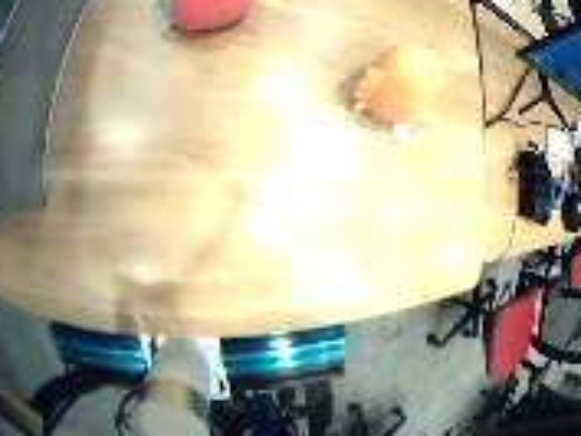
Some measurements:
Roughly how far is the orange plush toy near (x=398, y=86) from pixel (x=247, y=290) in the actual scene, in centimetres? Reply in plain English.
About 32.8 cm.
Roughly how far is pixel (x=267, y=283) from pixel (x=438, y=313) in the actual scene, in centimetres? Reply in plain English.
About 140.0 cm.
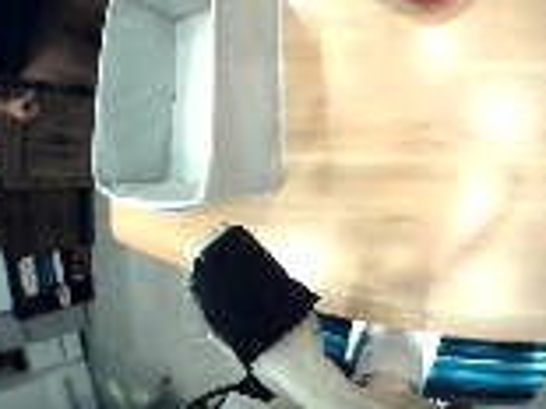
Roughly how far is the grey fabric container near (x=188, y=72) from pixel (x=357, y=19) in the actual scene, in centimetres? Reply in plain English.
About 29.6 cm.
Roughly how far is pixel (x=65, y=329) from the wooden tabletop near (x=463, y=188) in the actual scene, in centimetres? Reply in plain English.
About 322.0 cm.
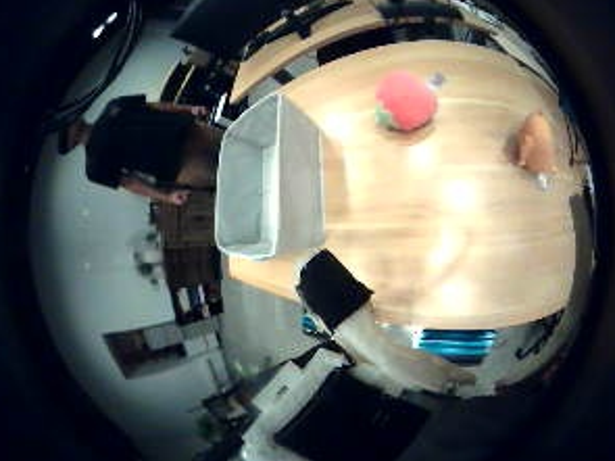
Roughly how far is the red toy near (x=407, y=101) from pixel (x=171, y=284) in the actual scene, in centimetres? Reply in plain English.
About 263.1 cm.
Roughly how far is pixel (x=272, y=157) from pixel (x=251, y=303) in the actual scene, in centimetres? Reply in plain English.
About 187.8 cm.
